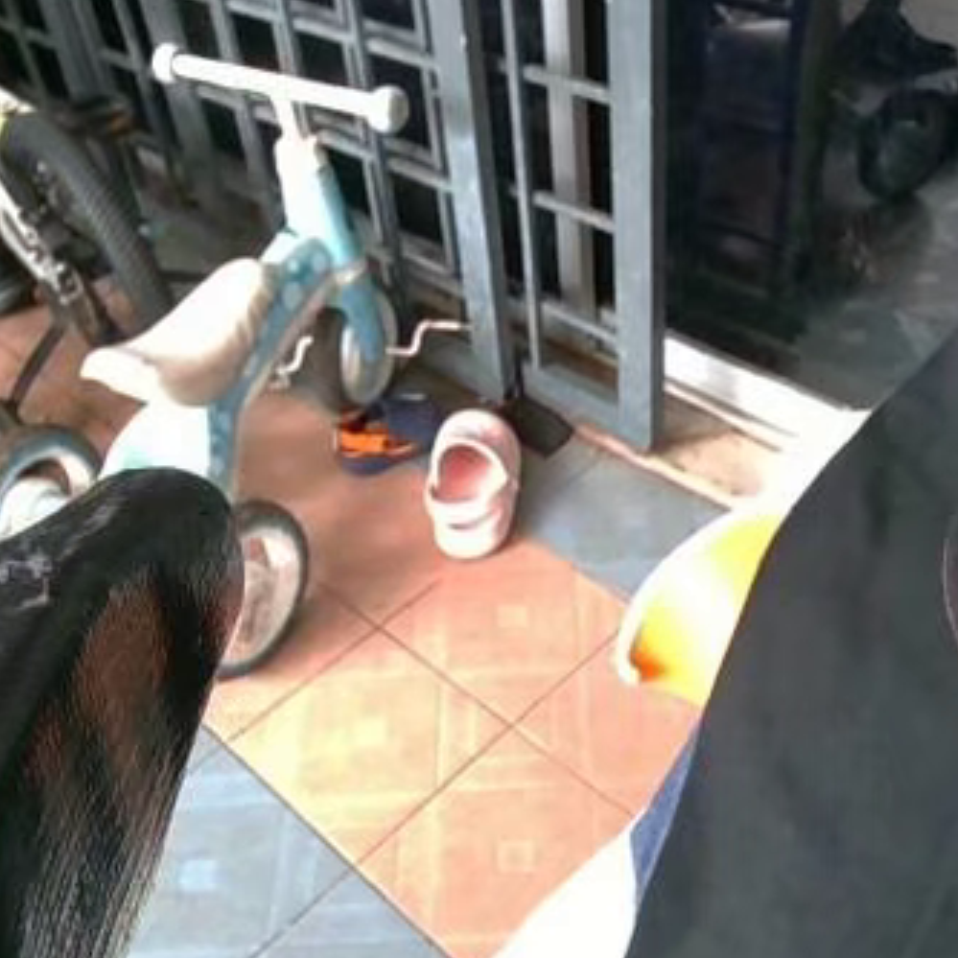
1. I need the length of the small pink shoe. [centimetres]
14.7
2. How far into the scene is the small pink shoe, counting from the camera in centimetres?
119.8
